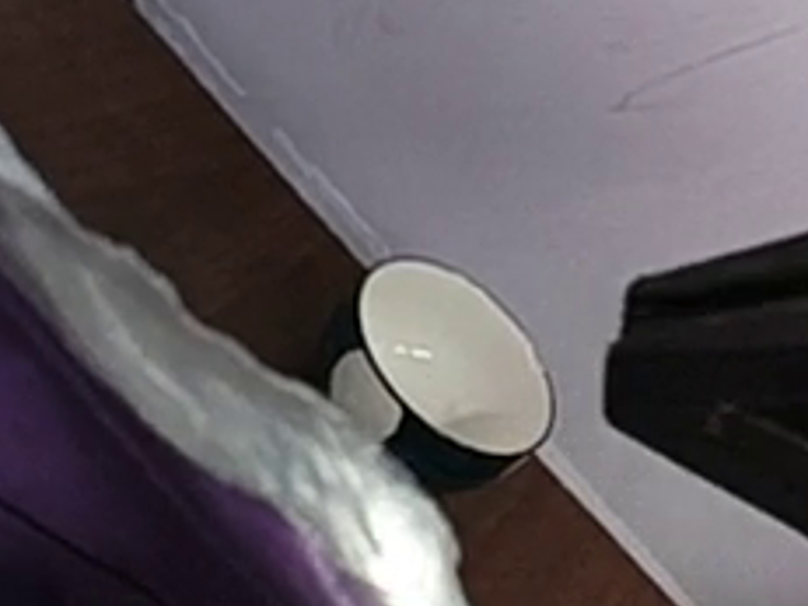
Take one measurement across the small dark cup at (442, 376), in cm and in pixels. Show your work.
Actual size: about 10.5 cm
Edge pixels: (357, 291), (523, 457)
Size in pixels = sqrt((523 - 357)^2 + (457 - 291)^2) = 235 px
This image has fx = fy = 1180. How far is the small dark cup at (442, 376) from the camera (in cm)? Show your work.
Depth = focal length * actual size / size in pixels = 1180 * 10.5 / 235 = 52.7 cm
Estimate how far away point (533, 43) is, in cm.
64.8
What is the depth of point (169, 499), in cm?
9.0
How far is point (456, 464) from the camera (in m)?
0.506
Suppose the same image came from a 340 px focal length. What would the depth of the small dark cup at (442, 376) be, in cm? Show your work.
Depth = focal length * actual size / size in pixels = 340 * 10.5 / 235 = 15.2 cm
